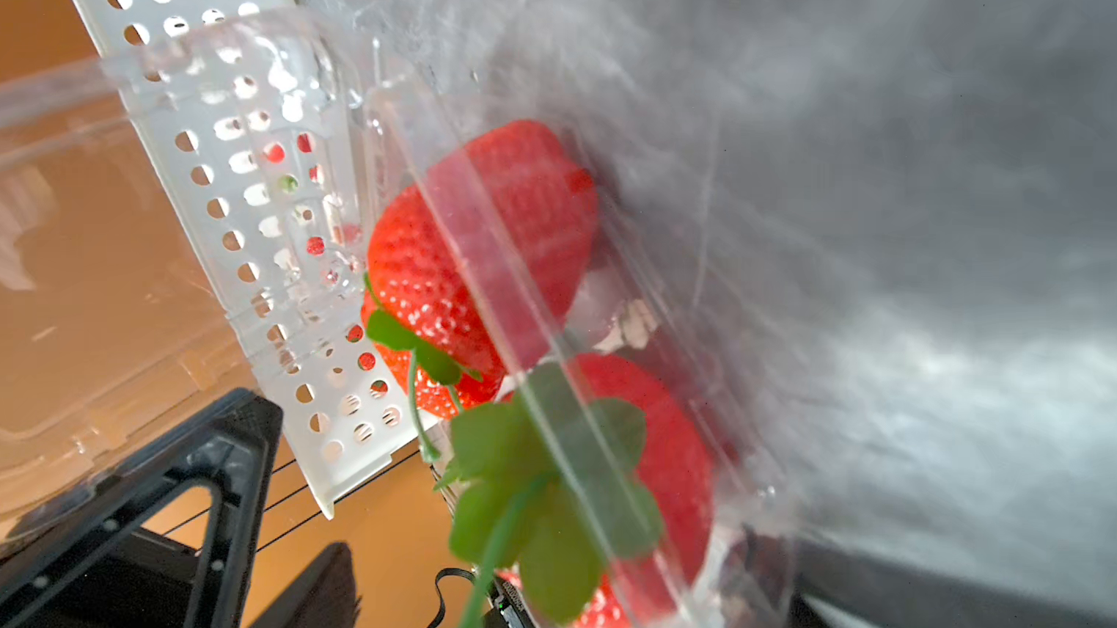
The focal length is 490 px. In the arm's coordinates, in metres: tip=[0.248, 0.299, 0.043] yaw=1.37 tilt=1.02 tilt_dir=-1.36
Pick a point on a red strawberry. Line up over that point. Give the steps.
Red strawberry: pixel (540, 190)
Where the gripper would land: (668, 473)
Gap right in the picture ≈ -0.033 m
Gap up in the picture ≈ 0.053 m
Picture right, in the arm's axes = (cos(yaw), sin(yaw)) = (cos(1.37), sin(1.37)) = (0.199, 0.980)
Picture up, in the arm's axes = (-sin(yaw), cos(yaw)) = (-0.980, 0.199)
Move = gap right · picture right + gap up · picture up = -0.033 · (0.199, 0.980) + 0.053 · (-0.980, 0.199) = (-0.059, -0.022) m
Target = tip + move = (0.248, 0.299) + (-0.059, -0.022) = (0.189, 0.277) m
Length of the move = √((-0.059)² + (-0.022)²) = 0.063 m
Lined up already (within 0.02 m)? 0.063 ≥ 0.02, so no
